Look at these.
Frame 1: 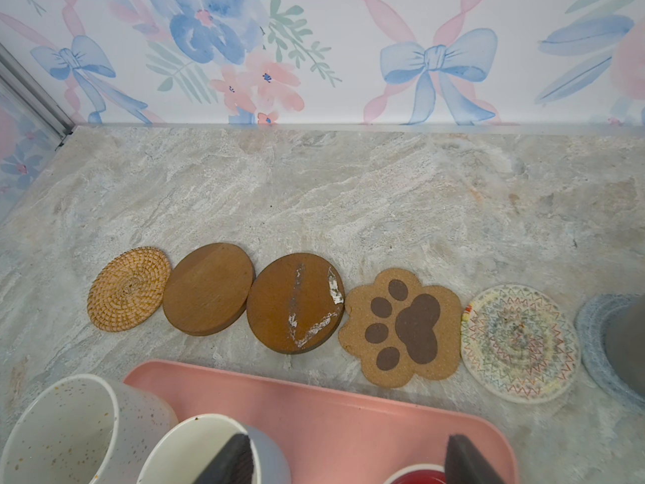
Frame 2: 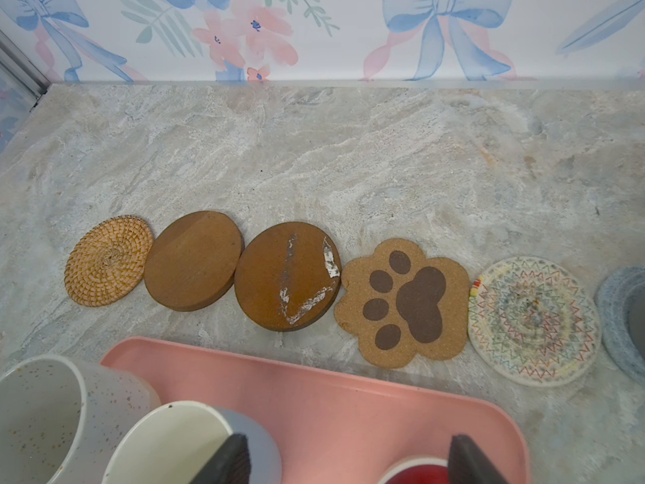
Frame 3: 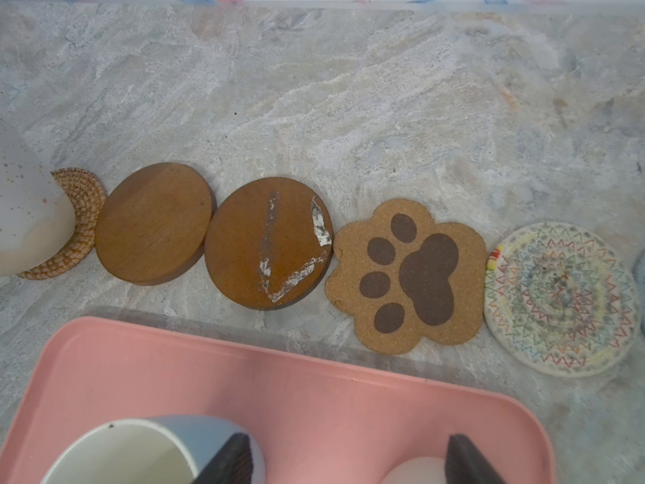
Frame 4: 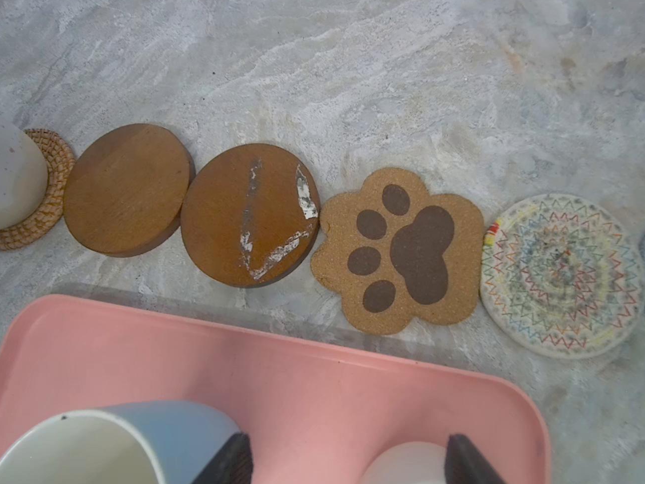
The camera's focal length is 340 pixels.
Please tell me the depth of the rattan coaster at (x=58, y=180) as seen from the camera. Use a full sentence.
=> In camera coordinates, the rattan coaster at (x=58, y=180) has a depth of 32.0 cm.
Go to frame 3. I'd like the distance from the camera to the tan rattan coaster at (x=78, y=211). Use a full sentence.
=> The depth at the tan rattan coaster at (x=78, y=211) is 34.4 cm.
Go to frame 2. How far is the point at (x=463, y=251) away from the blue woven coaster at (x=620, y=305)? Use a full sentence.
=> Between the point at (x=463, y=251) and the blue woven coaster at (x=620, y=305), the distance is 13.6 cm.
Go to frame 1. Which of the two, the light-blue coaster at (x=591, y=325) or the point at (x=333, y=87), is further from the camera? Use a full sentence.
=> From the camera's viewpoint, the farther of the light-blue coaster at (x=591, y=325) and the point at (x=333, y=87) is the point at (x=333, y=87).
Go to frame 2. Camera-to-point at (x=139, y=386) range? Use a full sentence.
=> From where the picture was taken, the point at (x=139, y=386) is about 28.9 cm away.
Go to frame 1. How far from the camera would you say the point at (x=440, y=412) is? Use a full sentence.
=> The depth of the point at (x=440, y=412) is 28.0 cm.
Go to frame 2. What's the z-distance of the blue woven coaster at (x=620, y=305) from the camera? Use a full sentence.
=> The distance between the lens and the blue woven coaster at (x=620, y=305) is 26.1 cm.
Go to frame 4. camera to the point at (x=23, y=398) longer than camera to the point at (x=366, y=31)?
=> no
